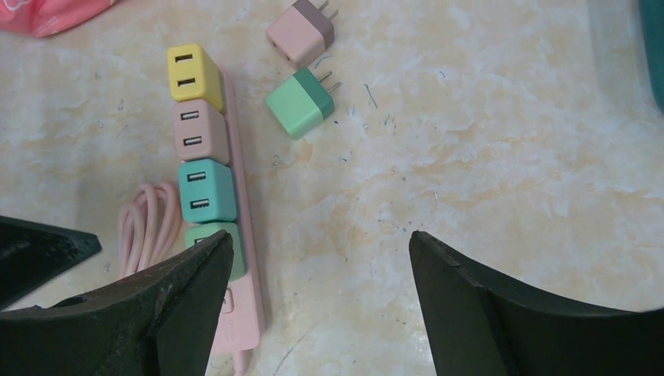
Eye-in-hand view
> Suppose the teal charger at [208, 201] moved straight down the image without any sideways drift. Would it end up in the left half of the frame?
yes
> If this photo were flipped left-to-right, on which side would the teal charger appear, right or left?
right
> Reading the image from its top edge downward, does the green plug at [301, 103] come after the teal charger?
no
